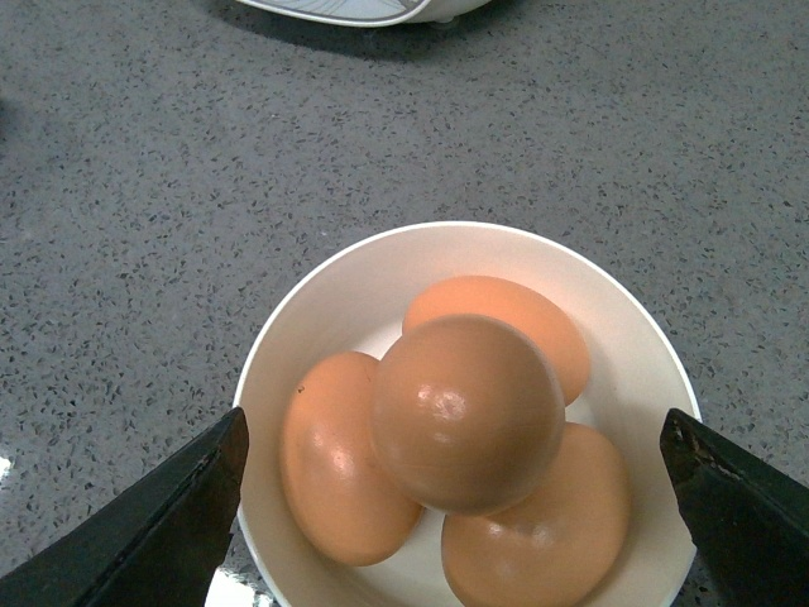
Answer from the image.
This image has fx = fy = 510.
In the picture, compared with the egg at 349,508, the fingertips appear higher.
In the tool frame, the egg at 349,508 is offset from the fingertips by 0.022 meters to the left, 0.035 meters down and 0.007 meters forward.
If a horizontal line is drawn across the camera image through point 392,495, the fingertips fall above it.
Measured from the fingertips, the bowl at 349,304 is 0.067 meters away.
